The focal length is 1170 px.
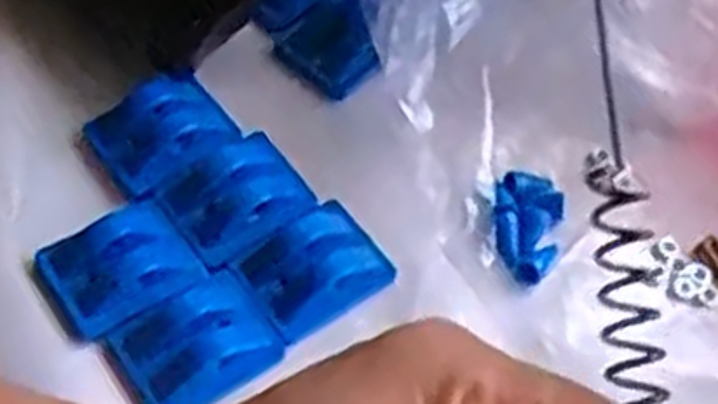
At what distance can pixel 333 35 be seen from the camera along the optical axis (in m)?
0.411

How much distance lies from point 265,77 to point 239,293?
0.094m

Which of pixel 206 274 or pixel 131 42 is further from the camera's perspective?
pixel 131 42

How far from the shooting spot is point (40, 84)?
1.294 feet

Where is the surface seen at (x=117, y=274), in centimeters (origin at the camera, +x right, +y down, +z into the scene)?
(-7.3, 2.2, 35.0)

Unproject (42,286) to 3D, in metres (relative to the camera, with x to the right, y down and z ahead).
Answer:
(-0.097, 0.026, 0.353)

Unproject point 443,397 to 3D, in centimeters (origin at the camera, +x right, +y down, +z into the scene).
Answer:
(1.7, 4.0, 24.3)

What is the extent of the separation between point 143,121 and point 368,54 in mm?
83

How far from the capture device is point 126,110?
1.257ft

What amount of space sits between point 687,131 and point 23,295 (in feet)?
0.746

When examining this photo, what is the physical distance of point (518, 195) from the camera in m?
0.392

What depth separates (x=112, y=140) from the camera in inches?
15.01

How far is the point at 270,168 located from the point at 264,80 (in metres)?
0.045

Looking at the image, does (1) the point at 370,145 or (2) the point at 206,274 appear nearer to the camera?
(2) the point at 206,274

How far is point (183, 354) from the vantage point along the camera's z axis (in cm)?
34.7

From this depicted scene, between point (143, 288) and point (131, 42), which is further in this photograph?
point (131, 42)

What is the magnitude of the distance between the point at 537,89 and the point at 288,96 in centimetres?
8.6

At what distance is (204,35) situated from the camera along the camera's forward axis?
41.0cm

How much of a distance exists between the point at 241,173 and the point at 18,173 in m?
0.074

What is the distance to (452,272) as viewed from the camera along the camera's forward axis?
37.8 cm

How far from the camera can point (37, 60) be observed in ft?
1.313
